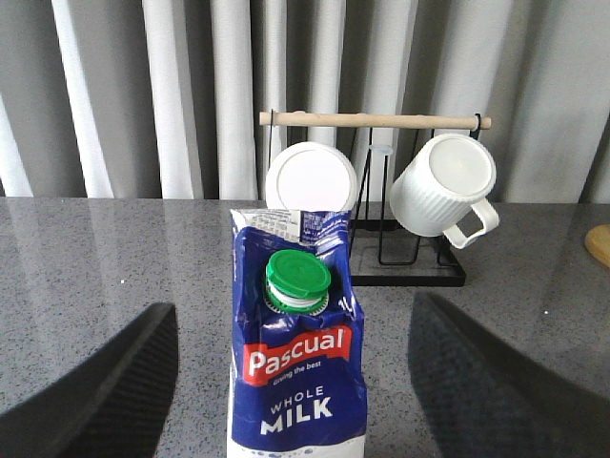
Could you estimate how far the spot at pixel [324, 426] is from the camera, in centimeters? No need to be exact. ~23 centimeters.
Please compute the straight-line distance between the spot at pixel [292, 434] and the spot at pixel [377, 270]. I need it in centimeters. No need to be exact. ~33 centimeters.
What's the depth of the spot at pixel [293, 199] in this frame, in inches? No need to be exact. ~17 inches.
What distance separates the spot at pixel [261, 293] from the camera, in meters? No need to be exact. ~0.21 meters.
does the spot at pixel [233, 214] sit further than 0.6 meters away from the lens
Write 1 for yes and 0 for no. 0
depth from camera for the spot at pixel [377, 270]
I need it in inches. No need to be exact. ~21 inches.
